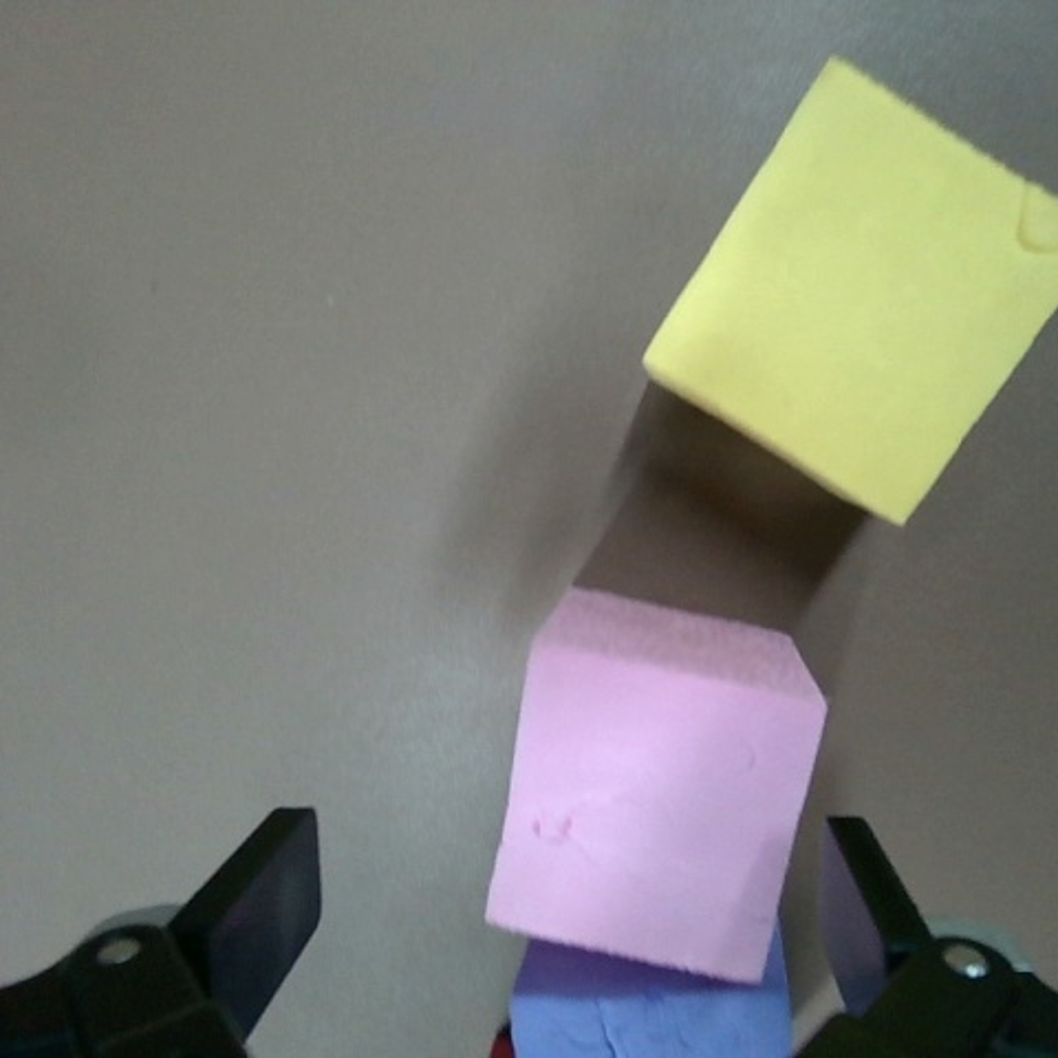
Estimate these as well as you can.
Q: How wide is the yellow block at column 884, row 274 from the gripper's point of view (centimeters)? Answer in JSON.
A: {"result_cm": 5.8}
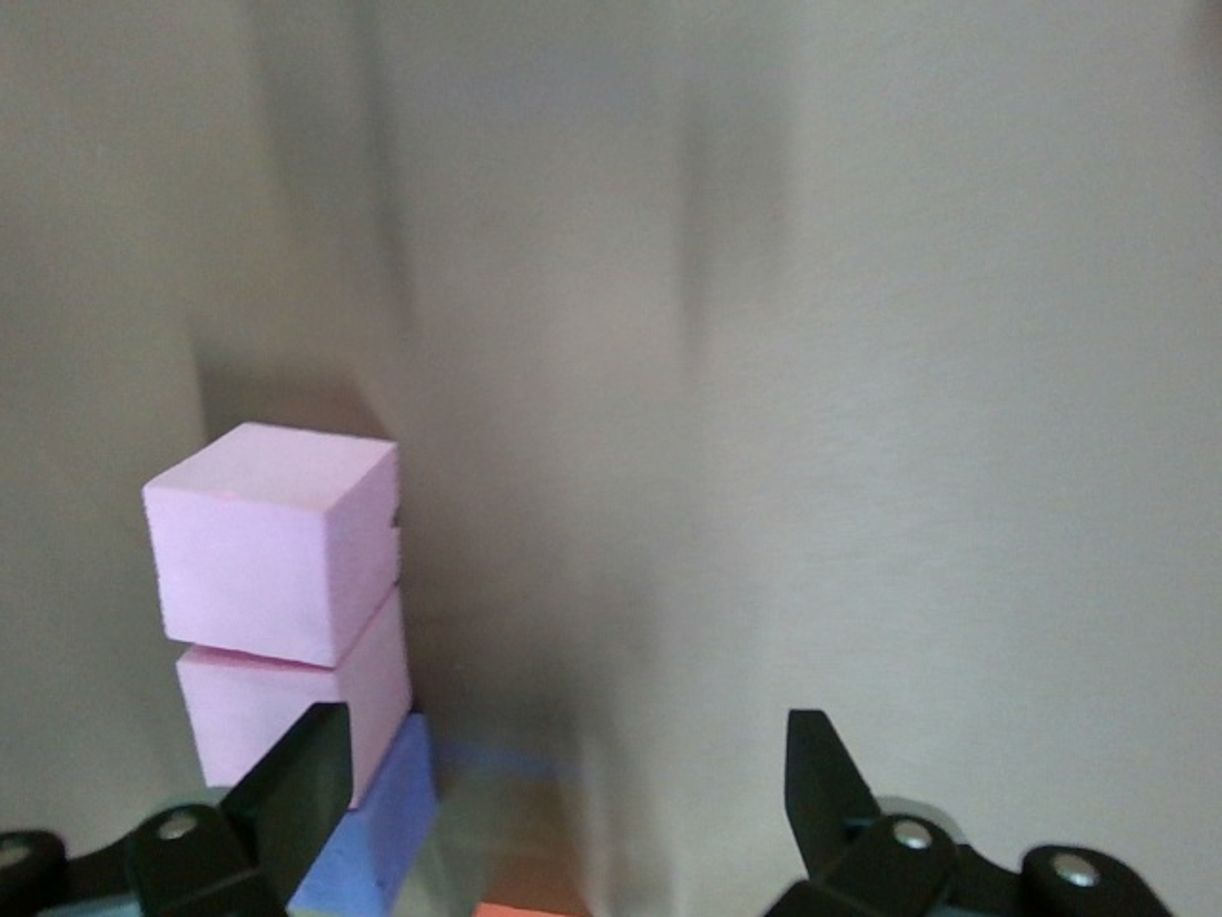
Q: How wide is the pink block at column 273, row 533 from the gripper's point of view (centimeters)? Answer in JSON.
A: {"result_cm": 8.6}
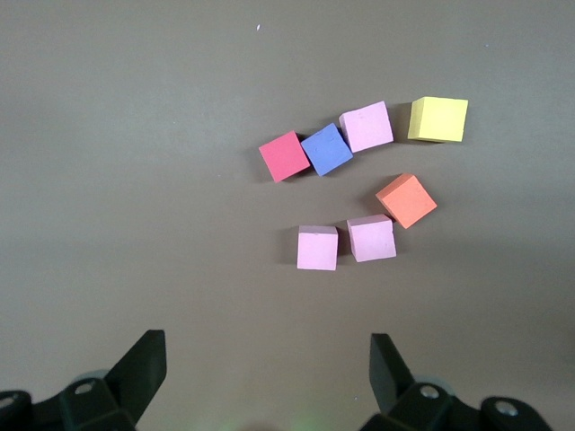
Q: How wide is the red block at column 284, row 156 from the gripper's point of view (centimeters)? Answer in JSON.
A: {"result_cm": 5.9}
